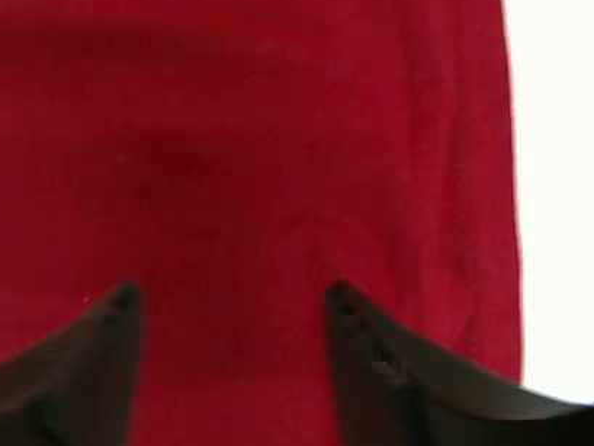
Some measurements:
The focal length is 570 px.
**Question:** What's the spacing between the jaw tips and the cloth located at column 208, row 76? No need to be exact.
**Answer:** 8 cm.

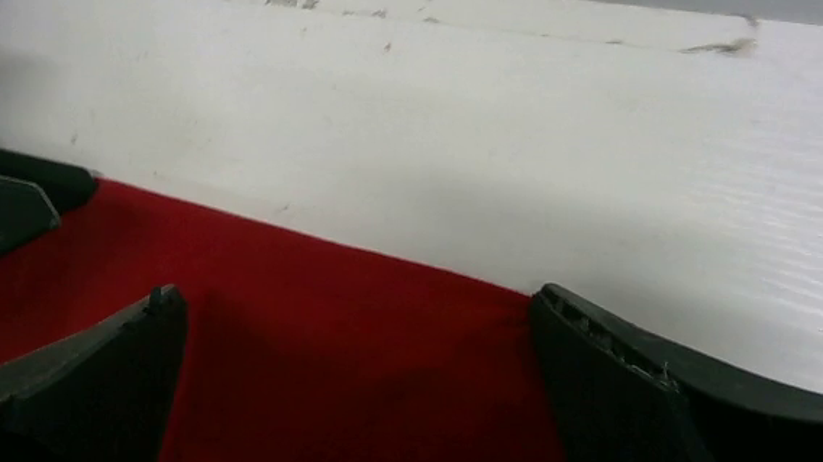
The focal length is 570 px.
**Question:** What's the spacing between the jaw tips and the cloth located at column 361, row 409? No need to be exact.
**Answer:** 3 cm.

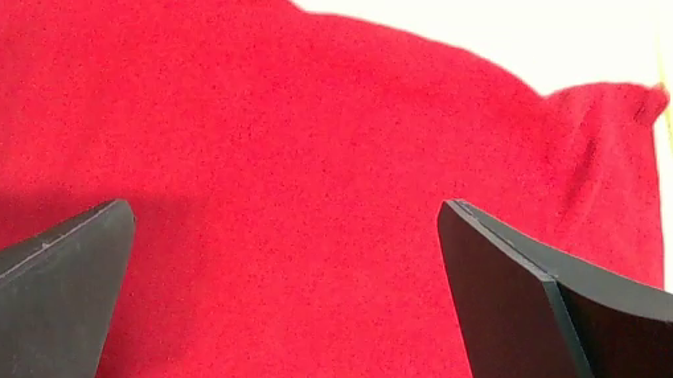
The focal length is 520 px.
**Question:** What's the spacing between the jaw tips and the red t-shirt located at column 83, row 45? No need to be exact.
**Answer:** 12 cm.

